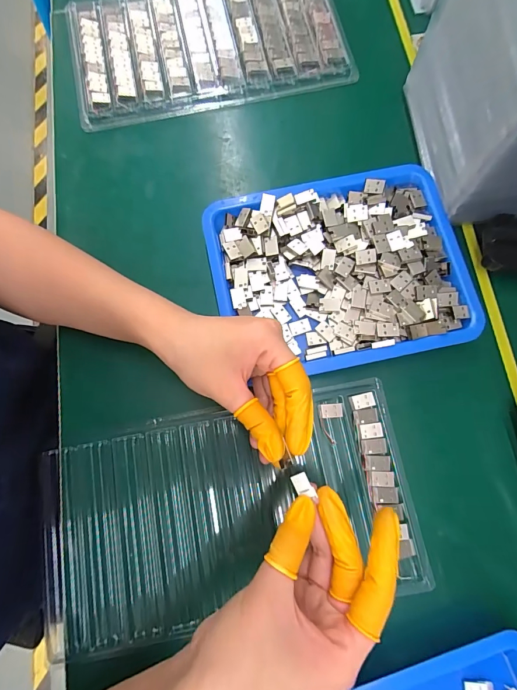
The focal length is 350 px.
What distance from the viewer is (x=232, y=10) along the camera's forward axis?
40.1 cm

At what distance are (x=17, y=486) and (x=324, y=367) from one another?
238mm

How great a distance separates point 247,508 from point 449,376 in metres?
0.210

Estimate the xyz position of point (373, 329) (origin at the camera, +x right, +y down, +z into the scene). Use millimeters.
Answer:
(96, -13, 297)

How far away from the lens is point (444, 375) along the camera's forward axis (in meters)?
0.316

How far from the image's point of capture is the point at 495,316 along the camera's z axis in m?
0.325

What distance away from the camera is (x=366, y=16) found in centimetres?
40.4

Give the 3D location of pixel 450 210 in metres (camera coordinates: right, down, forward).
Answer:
(0.173, -0.121, 0.320)

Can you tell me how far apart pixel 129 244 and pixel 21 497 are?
0.762 feet

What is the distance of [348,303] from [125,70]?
35.1 cm

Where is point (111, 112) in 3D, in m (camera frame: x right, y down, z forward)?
(-0.156, -0.245, 0.375)

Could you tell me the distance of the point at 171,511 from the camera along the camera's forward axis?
0.976 feet

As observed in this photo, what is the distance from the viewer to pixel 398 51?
1.309 ft

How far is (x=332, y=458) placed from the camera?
294 mm

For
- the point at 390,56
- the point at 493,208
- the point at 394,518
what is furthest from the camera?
the point at 390,56

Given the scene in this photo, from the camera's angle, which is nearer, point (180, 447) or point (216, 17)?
point (180, 447)

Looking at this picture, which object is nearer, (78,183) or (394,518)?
(394,518)

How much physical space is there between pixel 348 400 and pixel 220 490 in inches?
5.17

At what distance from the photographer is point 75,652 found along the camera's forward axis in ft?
0.849

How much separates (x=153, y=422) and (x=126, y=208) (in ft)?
0.703

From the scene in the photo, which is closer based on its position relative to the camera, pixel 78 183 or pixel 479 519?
pixel 479 519

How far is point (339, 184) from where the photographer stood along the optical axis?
0.328 meters

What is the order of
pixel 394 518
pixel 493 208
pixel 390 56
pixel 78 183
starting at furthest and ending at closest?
1. pixel 390 56
2. pixel 78 183
3. pixel 493 208
4. pixel 394 518
